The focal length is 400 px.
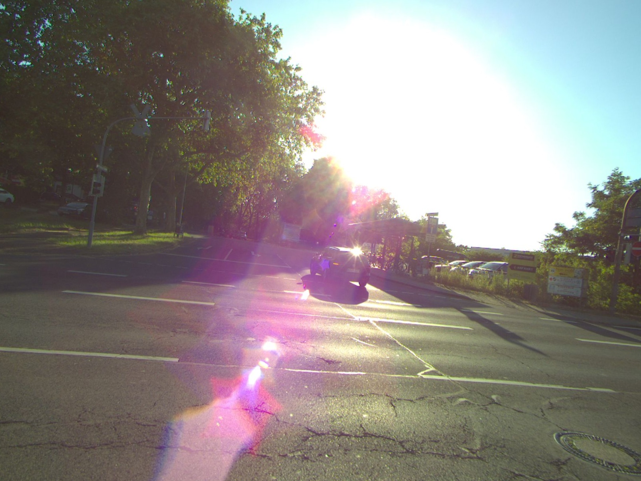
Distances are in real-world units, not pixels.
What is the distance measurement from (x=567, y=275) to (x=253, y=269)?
14.8 m

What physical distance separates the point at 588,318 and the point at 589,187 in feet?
35.7

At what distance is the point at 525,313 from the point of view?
14648mm

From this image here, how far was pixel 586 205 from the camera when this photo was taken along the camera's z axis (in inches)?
885

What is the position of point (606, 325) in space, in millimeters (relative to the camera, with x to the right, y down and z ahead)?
(10474, 2995, 14365)

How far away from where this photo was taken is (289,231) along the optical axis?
5872 centimetres

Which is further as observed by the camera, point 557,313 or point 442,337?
point 557,313

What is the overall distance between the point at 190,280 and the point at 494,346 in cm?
866

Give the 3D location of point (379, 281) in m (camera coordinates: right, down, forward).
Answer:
(2.99, 2.02, 20.00)

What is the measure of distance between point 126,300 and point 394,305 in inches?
299

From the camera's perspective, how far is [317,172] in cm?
5834

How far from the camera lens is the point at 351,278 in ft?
49.5

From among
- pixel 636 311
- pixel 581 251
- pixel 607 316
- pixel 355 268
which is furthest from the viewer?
pixel 581 251

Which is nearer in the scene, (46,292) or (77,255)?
(46,292)

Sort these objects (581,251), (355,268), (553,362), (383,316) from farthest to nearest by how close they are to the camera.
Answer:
(581,251) → (355,268) → (383,316) → (553,362)

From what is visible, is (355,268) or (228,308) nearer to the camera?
(228,308)

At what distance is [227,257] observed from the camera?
2281 cm

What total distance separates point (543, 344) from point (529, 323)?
391 cm

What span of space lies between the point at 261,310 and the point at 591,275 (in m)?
18.4

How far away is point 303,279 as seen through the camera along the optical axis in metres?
16.2

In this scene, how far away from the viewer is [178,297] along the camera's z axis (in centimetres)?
876

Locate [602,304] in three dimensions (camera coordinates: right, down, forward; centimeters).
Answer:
(1389, 301, 1934)

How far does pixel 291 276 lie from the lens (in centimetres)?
1719
